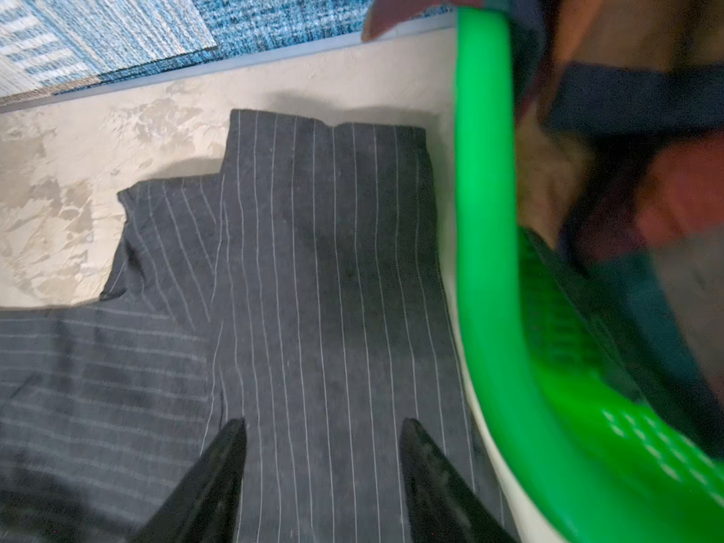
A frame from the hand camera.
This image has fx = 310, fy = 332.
One statement says the plaid shirt seen at (670, 188) is right of the image centre; another says it is left. Which should be rejected, the second or the first?
Answer: The second
Is the green basket seen at (481, 235) less or more of a hazard to an arm working on the left side of the view than to one on the right?
Answer: Less
